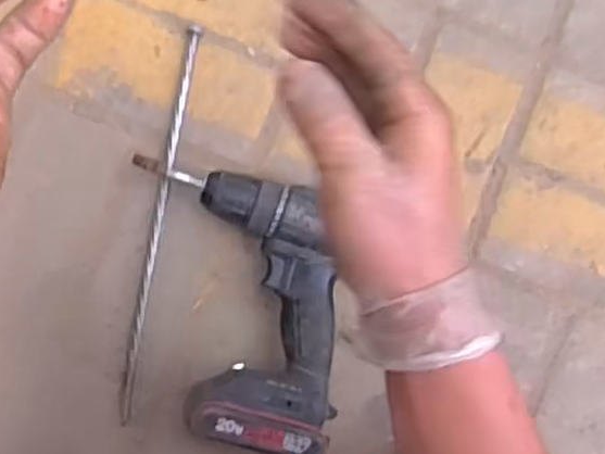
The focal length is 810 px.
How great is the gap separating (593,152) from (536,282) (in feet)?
0.416

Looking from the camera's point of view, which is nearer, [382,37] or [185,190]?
[382,37]

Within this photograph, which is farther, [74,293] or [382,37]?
[74,293]

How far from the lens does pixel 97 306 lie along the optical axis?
0.667 metres

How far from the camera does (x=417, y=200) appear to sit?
0.322 meters

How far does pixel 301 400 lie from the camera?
0.631 meters

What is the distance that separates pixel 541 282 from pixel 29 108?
46.5 centimetres

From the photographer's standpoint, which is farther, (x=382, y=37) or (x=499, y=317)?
(x=499, y=317)

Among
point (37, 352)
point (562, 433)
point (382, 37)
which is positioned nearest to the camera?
point (382, 37)

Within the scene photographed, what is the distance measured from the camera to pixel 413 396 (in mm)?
349

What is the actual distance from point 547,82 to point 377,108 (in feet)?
1.434

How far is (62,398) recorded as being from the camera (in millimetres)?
659

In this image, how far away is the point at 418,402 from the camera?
349 millimetres

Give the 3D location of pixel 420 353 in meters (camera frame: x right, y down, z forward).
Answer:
(0.049, 0.052, 0.336)

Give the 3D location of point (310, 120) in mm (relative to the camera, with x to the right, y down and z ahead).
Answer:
(3, -43, 327)

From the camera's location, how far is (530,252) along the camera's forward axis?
28.26 inches

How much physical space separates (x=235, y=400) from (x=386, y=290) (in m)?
0.326

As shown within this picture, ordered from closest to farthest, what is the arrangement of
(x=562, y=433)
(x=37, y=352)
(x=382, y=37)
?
(x=382, y=37), (x=37, y=352), (x=562, y=433)

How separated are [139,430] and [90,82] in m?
0.295

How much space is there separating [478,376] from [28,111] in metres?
0.472

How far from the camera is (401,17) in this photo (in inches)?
27.85

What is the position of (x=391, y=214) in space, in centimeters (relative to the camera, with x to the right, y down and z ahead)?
(3.5, -0.5, 31.6)

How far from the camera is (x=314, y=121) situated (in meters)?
0.326
